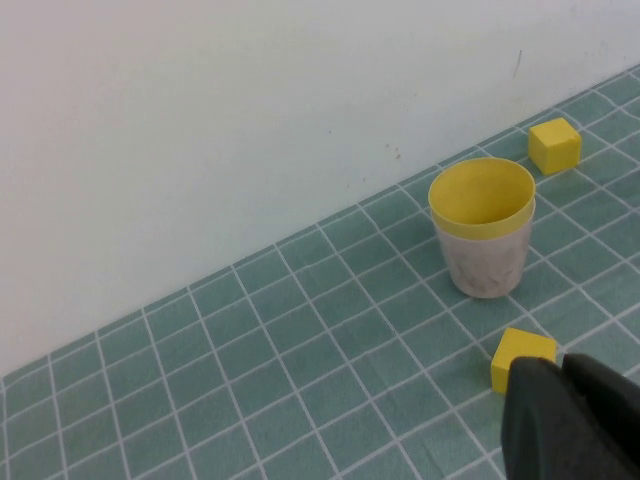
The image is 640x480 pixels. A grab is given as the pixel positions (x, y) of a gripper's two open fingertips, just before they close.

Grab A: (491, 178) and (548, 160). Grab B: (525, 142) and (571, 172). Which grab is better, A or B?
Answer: B

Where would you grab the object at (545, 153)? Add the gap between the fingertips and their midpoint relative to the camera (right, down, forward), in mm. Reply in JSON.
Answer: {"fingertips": [[522, 166], [584, 142]], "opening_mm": 68, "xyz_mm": [234, -93, 618]}

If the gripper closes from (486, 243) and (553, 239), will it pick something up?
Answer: No

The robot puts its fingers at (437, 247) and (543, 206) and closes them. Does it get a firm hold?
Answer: Yes

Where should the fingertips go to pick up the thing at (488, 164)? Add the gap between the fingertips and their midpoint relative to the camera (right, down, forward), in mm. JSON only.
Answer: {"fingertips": [[425, 221], [542, 210]], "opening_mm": 90, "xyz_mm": [128, -25, 486]}

